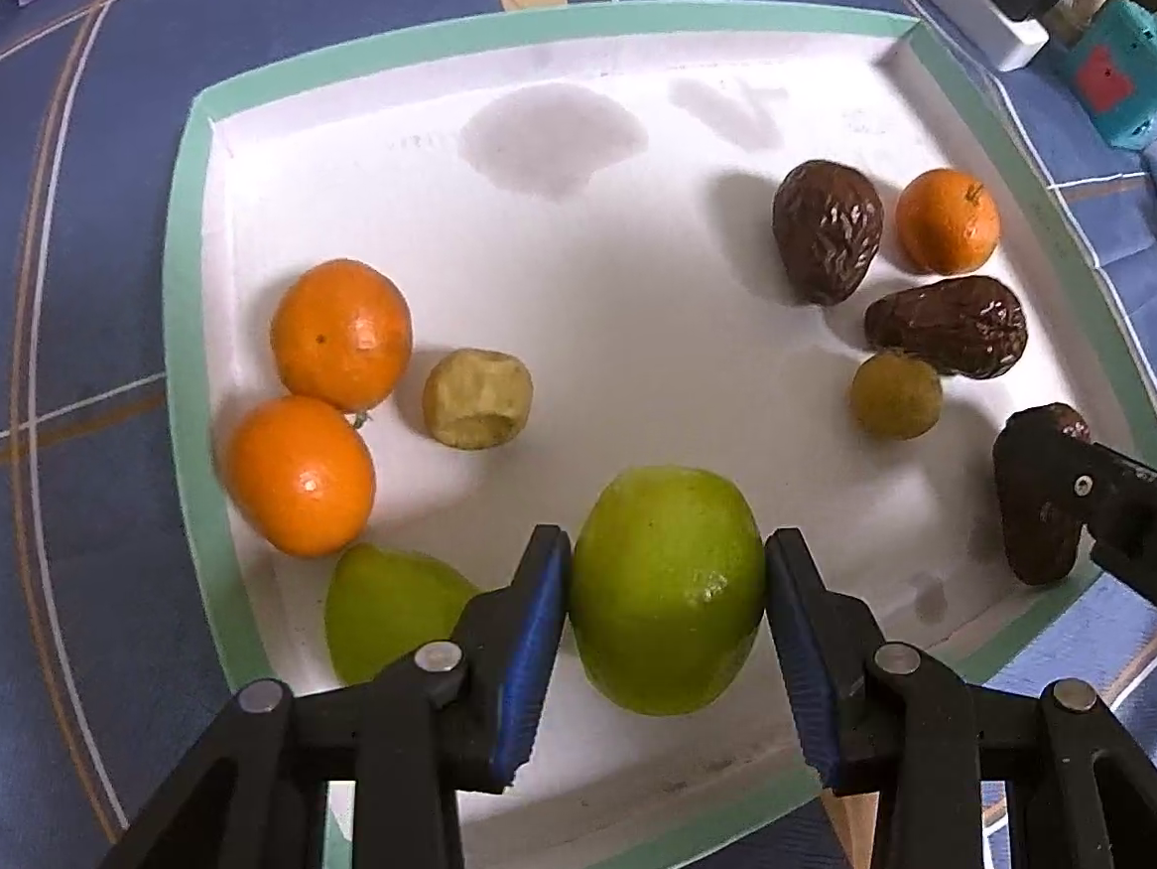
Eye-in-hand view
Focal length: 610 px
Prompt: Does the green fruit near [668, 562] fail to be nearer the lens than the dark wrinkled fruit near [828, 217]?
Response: No.

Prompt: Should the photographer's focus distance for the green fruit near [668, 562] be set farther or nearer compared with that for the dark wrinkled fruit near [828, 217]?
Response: Nearer.

